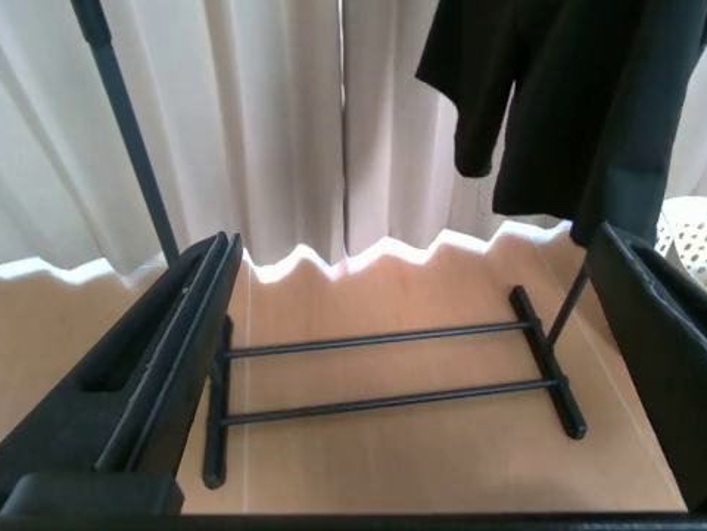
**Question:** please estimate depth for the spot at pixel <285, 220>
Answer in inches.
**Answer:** I'd say 50.2 in.

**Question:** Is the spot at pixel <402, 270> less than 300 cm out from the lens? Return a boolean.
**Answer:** True

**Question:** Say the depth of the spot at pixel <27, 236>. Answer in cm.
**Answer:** The spot at pixel <27, 236> sits about 125.6 cm away.

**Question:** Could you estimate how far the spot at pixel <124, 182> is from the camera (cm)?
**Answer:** About 112.8 cm from the camera.

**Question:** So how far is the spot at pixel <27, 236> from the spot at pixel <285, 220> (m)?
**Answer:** Approximately 0.653 m.

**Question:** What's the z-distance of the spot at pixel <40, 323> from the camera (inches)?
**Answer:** 49.2 in from the camera.

